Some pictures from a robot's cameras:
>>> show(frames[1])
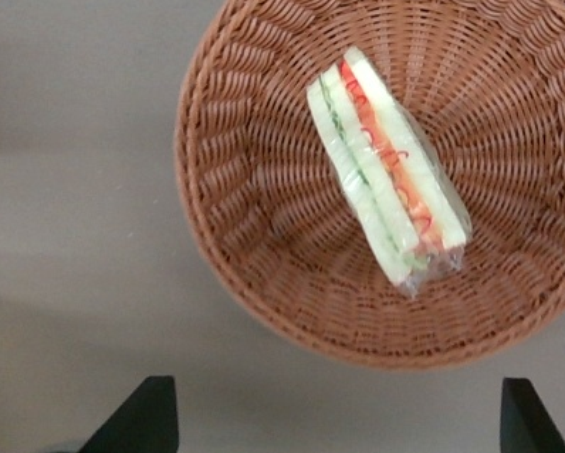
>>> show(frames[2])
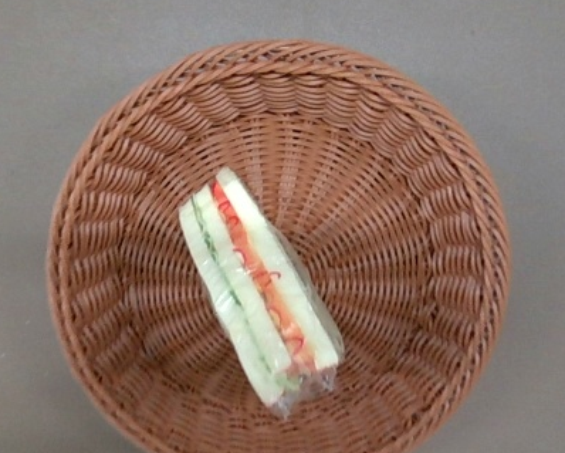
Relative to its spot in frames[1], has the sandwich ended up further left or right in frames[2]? left
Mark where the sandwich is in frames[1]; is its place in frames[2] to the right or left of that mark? left
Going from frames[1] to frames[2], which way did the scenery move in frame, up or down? down
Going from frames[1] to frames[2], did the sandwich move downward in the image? yes
